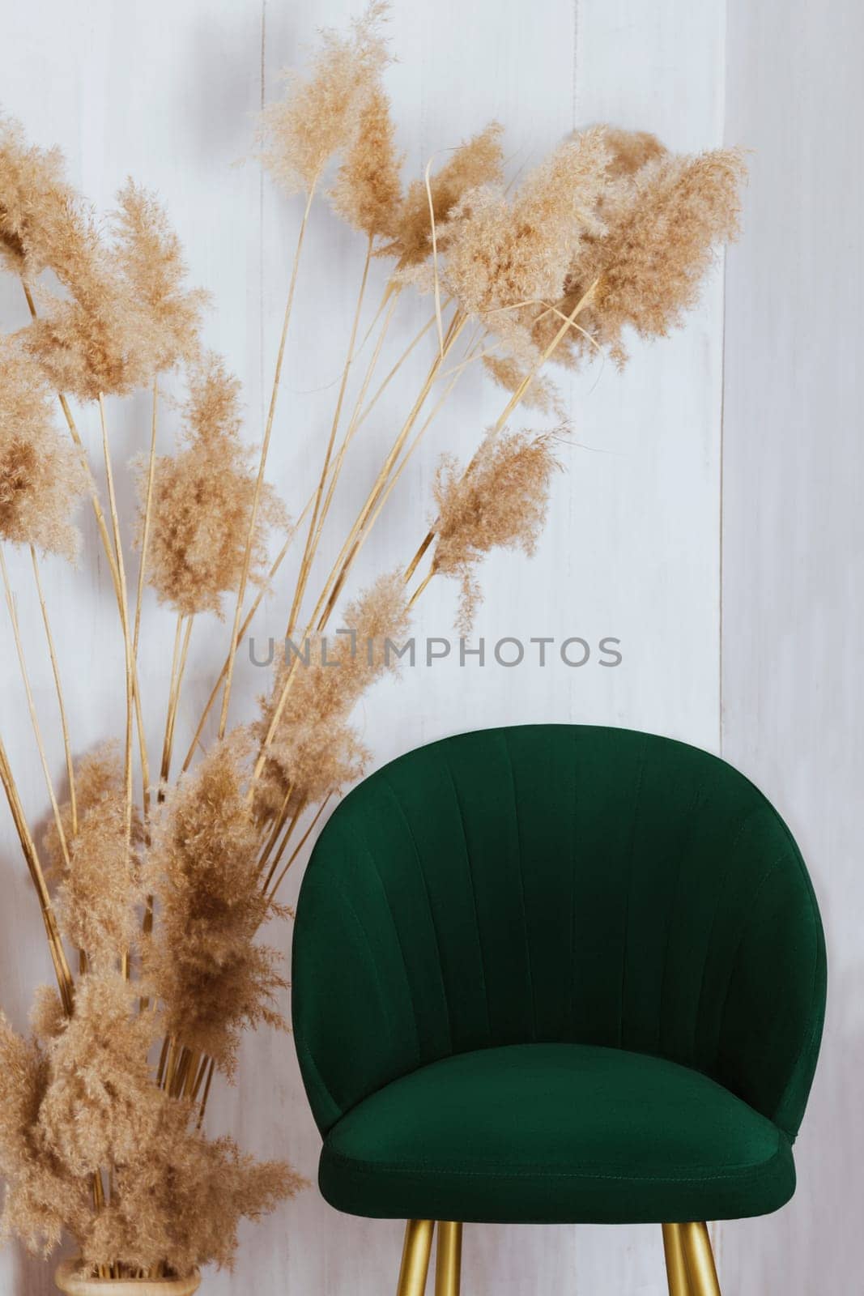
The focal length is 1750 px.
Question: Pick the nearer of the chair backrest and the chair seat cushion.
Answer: The chair seat cushion.

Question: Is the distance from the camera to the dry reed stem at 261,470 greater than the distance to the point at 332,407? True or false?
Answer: False.

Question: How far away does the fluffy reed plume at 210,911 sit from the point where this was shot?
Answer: Approximately 1.88 m.

